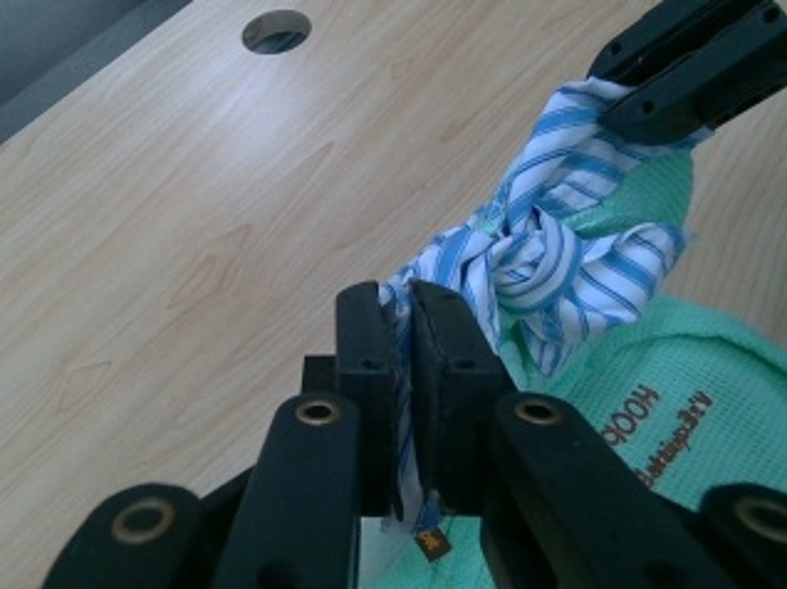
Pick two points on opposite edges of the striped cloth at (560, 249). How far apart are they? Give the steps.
Physical span ~ 4.5 cm
Opposite edges: (498, 193), (638, 319)
Apparent span = sqrt((638 - 498)**2 + (319 - 193)**2) = 188 px
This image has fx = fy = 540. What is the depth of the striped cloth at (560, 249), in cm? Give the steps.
Distance from the camera = focal length * physical span / apparent span = 540 * 4.5 / 188 = 12.9 cm
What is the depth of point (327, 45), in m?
0.357
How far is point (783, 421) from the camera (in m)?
0.202
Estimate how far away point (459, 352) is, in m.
0.079
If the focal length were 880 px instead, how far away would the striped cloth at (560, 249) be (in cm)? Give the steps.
Distance from the camera = focal length * physical span / apparent span = 880 * 4.5 / 188 = 21.1 cm
